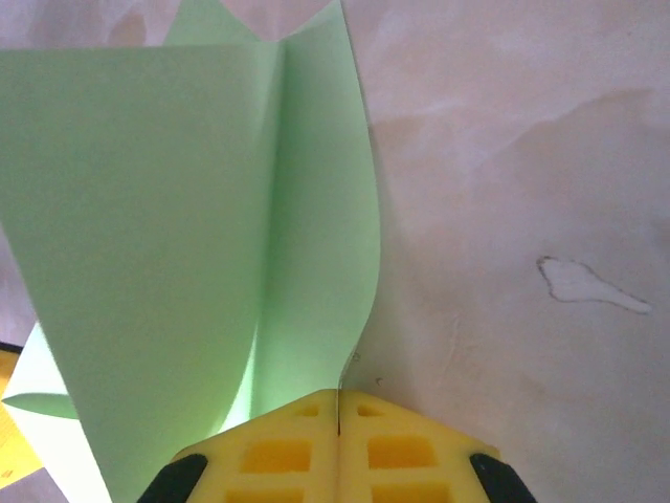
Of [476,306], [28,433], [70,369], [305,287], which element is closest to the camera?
[70,369]

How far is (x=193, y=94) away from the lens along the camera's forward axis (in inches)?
2.63

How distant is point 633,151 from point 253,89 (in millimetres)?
69

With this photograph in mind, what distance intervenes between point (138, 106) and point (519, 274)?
6.7 centimetres

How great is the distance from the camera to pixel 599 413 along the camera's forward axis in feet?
0.22

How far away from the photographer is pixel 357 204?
9.0cm

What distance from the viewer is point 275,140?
0.320 feet

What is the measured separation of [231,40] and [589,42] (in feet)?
0.29

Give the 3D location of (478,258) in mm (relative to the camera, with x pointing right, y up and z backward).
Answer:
(27, 0, -77)

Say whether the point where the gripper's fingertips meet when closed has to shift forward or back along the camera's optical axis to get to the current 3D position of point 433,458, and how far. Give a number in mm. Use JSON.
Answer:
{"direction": "back", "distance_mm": 28}

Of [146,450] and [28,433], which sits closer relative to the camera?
[146,450]

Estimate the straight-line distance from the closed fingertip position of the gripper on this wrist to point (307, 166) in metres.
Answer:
0.06

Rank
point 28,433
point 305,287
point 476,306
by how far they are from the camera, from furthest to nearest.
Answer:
point 28,433, point 305,287, point 476,306

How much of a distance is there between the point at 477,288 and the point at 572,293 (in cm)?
1.6

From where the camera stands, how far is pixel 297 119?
0.10 metres

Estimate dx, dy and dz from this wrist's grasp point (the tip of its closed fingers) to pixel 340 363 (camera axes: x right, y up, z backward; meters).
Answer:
(0.001, 0.011, -0.002)

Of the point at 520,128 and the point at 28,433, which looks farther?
the point at 28,433

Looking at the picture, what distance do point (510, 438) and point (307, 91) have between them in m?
0.08

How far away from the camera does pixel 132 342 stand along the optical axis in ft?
0.21

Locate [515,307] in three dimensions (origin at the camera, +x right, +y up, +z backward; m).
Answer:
(0.032, -0.009, -0.074)

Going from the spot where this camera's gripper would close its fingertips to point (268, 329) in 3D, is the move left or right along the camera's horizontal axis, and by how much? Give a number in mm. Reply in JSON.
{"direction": "left", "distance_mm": 18}

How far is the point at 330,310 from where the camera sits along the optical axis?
9.6 centimetres

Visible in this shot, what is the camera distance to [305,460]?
0.07m

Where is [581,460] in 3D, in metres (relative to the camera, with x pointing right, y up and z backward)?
(0.041, -0.034, -0.069)

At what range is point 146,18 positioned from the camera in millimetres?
136

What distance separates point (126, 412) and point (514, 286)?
7.0 cm

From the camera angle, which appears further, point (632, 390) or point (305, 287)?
point (305, 287)
